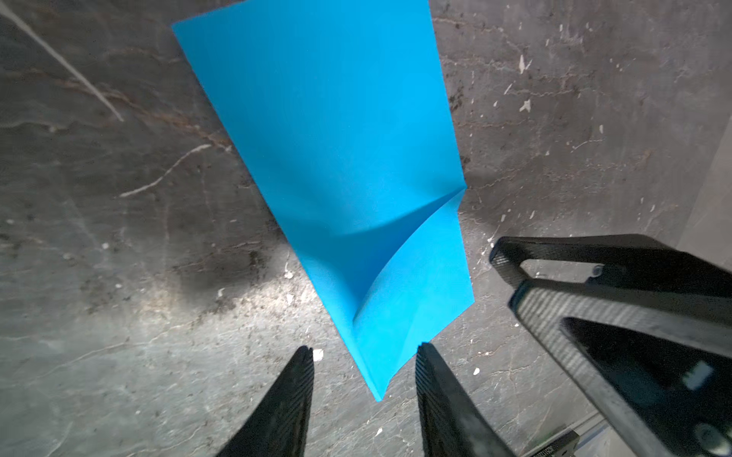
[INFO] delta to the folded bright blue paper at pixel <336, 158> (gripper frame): left: 11 millimeters, then up: 58 millimeters, then forward: 52 millimeters
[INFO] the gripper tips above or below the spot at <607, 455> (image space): above
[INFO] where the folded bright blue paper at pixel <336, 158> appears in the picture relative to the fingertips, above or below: above
